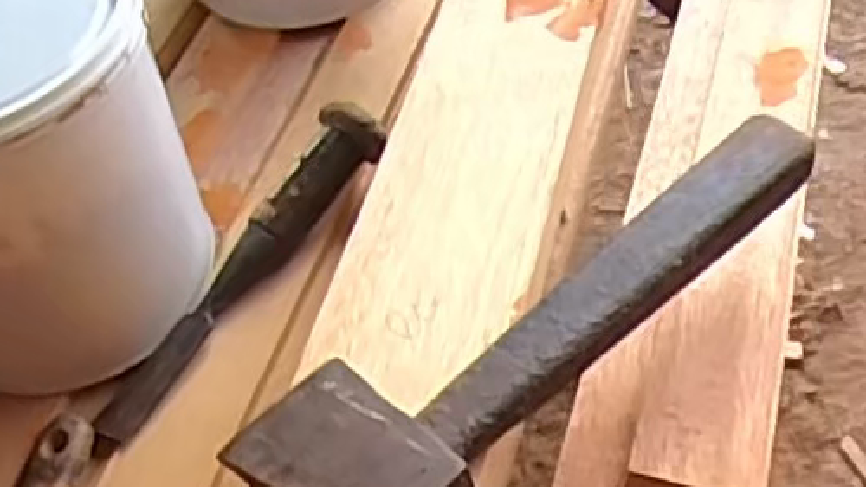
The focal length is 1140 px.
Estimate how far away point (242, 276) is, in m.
0.656
